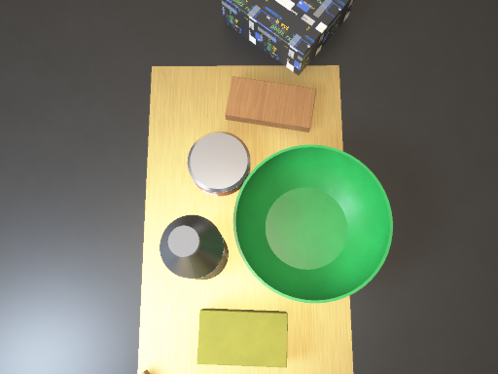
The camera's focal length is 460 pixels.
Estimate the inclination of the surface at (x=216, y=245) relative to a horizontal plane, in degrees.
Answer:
60 deg
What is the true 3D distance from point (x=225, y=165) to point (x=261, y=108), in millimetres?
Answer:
99 mm
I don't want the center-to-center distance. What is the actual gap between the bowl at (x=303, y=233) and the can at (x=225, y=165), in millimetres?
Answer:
14 mm
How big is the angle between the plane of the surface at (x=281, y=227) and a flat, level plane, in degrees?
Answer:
0 deg
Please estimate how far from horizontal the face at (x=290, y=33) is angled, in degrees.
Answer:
0 deg
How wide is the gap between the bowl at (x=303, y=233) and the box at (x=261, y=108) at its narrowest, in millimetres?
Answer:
48 mm
